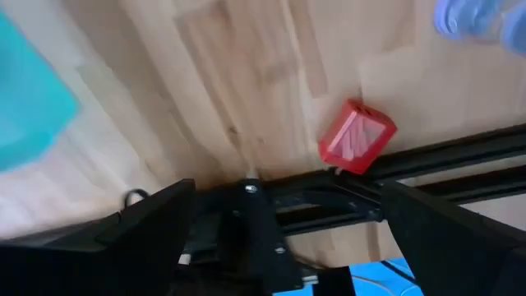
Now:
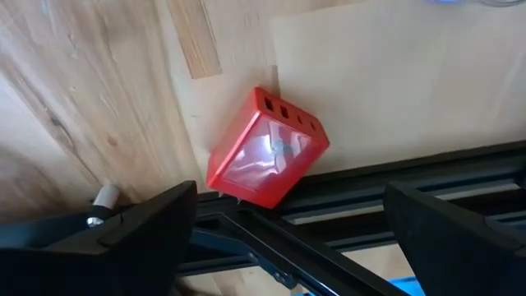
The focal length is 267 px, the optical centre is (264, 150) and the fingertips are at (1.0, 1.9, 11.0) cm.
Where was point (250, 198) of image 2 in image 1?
[347, 168]
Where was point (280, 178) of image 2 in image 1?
[365, 154]
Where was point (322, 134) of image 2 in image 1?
[392, 125]
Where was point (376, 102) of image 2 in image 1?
[428, 102]
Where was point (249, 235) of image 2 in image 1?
[348, 192]
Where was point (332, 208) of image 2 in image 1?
[401, 176]
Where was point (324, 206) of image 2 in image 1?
[395, 175]
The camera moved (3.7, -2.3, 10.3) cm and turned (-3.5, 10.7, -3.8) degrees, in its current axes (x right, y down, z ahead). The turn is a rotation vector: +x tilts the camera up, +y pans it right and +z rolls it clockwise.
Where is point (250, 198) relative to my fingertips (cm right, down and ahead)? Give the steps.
Match in image 1: (347, 168)
Lens distortion: small
Corrected for the turn = (347, 168) rotated by (3.5, -10.7, 3.8) degrees = (294, 155)
Shift in x = 294 - 250 = 44 px
Pixels from centre = 294 - 264 = 30 px
Depth = (focal length * move right - pixels from centre * move ahead) / shift = (267 * 3.7 - 30 * 10.3) / 44 = (987.9 - 309) / 44 = 678.9 / 44 = 15.4 cm
Right of the camera = (x - centre x) * depth / focal length = (250 - 264) * 15.4 / 267 = -0.8 cm
Down from the camera = (y - centre y) * depth / focal length = (198 - 150) * 15.4 / 267 = 2.8 cm
Offset = (right, down, depth) - fingertips = (-0.8, 2.8, 15.4) - (1.0, 1.9, 11.0) = (-1.8, 0.9, 4.4) cm
Would closing now pinch that exact spot? no
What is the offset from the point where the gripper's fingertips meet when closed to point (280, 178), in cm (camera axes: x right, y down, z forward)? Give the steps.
Match in image 1: (365, 154)
Lens distortion: small
Corrected for the turn = (365, 154) rotated by (3.5, -10.7, 3.8) degrees = (311, 143)
Shift in y = 143 - 178 = -35 px
Pixels from centre = 143 - 150 = -7 px
Depth = (focal length * move down - pixels from centre * move ahead) / shift = (267 * (-2.3) - (-7) * 10.3) / (-35) = (-614.1 - (-72.1)) / (-35) = -542 / (-35) = 15.5 cm
Right of the camera = (x - centre x) * depth / focal length = (280 - 264) * 15.5 / 267 = 0.9 cm
Down from the camera = (y - centre y) * depth / focal length = (178 - 150) * 15.5 / 267 = 1.6 cm
Offset = (right, down, depth) - fingertips = (0.9, 1.6, 15.5) - (1.0, 1.9, 11.0) = (-0.1, -0.3, 4.5) cm
Would closing now pinch that exact spot? no
